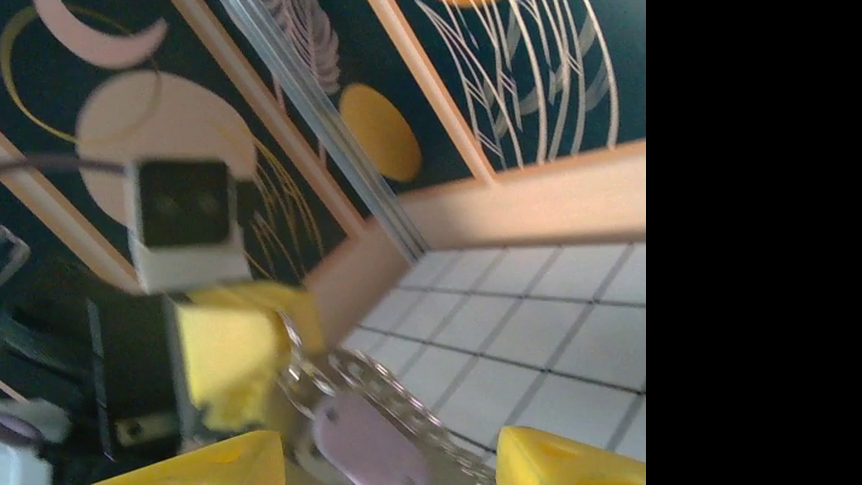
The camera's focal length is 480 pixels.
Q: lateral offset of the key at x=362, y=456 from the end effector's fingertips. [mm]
8 millimeters to the left.
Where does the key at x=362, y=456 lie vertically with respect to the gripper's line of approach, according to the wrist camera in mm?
45 millimeters down.
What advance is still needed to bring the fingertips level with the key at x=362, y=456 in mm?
Around 41 millimeters.
